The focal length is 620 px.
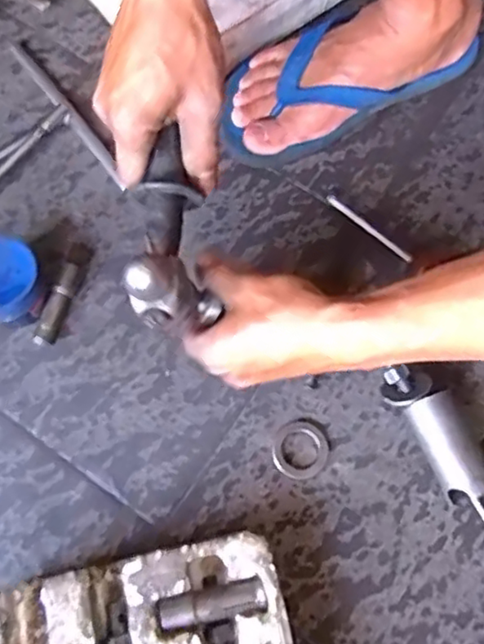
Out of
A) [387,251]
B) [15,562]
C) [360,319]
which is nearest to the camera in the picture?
[360,319]

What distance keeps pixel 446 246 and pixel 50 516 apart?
0.39m

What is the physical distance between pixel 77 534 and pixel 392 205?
0.37 m

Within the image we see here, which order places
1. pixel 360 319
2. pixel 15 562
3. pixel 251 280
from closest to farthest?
1. pixel 360 319
2. pixel 251 280
3. pixel 15 562

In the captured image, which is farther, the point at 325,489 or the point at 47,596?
the point at 325,489

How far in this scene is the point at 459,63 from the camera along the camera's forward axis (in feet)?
1.88

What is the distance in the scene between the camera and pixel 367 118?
564 millimetres

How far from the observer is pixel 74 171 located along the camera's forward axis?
1.809 feet

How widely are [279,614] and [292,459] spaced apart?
11.3cm

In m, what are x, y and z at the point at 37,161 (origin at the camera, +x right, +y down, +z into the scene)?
(-0.185, -0.146, 0.552)

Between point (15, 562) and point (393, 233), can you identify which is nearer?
point (15, 562)

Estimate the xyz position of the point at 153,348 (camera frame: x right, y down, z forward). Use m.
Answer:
(-0.071, 0.021, 0.502)

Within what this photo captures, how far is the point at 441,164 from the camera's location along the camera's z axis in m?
0.56

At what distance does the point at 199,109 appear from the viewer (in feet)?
1.23

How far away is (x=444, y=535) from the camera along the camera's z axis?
463 mm

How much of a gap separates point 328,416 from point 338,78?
285mm

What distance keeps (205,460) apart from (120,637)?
13.1cm

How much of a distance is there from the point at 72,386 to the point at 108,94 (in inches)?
9.11

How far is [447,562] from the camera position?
45.8 cm

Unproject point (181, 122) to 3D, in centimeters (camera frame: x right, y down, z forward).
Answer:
(-3.9, -12.7, 39.0)

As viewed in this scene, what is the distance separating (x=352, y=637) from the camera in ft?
1.45

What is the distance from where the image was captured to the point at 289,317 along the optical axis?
39.1 centimetres

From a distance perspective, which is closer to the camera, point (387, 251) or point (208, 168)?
point (208, 168)
